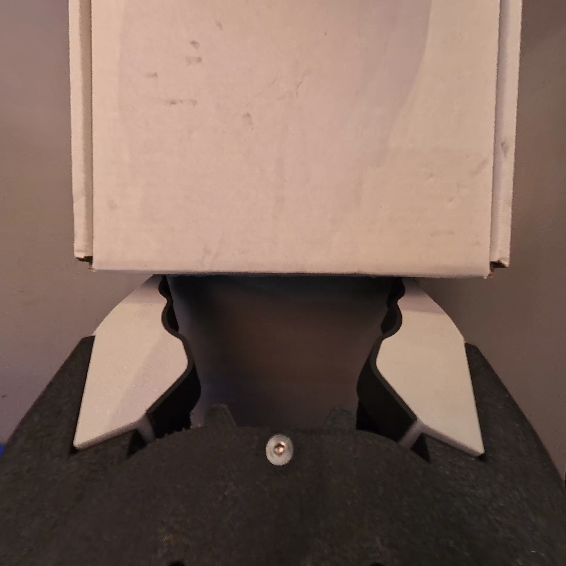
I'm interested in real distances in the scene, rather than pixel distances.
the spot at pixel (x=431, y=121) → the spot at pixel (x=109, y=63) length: 114 mm
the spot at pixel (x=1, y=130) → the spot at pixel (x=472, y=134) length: 244 mm
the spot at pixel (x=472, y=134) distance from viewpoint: 81 mm
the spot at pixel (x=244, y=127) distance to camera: 83 mm
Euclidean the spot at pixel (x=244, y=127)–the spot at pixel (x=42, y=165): 143 mm
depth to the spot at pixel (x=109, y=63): 83 mm
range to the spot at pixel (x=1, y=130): 142 mm
